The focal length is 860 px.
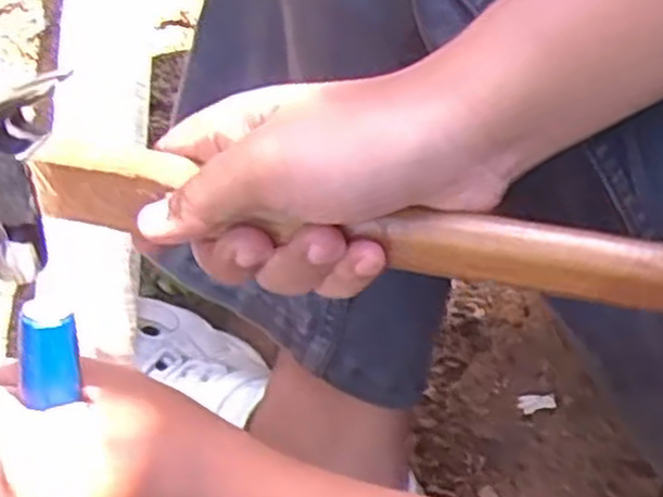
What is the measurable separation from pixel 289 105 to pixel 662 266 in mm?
140

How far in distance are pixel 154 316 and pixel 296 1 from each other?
0.245 m

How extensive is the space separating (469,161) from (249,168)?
74mm

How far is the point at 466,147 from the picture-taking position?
0.283m

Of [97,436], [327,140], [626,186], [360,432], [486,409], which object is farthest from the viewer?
[486,409]

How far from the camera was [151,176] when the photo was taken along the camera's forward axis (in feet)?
1.053

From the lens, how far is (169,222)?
30.8cm

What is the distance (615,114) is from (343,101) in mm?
97

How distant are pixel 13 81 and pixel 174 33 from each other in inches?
4.37

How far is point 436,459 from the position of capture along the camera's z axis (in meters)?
0.563

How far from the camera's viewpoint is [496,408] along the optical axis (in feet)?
1.781

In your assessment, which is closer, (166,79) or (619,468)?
(619,468)

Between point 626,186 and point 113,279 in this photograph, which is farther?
point 113,279

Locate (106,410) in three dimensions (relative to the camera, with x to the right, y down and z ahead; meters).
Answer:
(-0.097, 0.070, 0.374)

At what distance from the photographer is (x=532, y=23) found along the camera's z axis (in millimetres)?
274

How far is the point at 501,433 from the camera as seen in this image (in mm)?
535

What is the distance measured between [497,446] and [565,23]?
0.330 metres

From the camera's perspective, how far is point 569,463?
493 millimetres

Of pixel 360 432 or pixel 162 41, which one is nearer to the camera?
pixel 360 432

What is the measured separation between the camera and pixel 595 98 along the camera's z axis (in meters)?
0.292

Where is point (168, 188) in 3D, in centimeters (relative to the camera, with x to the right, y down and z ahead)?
(-6.1, -2.2, 32.1)

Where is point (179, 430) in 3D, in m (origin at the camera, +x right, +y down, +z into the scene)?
(-0.065, 0.077, 0.370)

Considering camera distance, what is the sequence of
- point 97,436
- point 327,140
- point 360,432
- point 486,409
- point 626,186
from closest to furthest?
1. point 327,140
2. point 626,186
3. point 97,436
4. point 360,432
5. point 486,409
